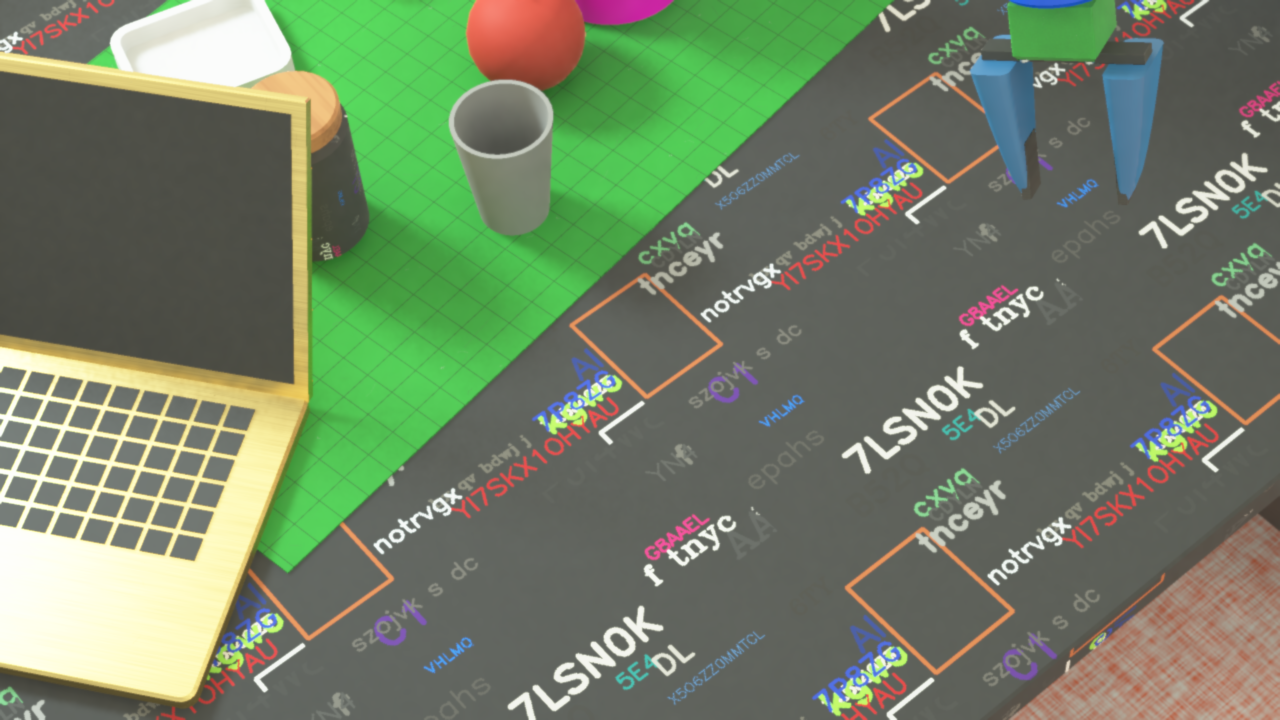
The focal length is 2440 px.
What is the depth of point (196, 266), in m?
1.478
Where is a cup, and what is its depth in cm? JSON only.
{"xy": [501, 131], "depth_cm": 157.6}
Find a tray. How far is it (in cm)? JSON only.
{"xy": [206, 43], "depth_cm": 169.9}
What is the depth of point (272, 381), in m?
1.503
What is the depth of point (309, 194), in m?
1.443
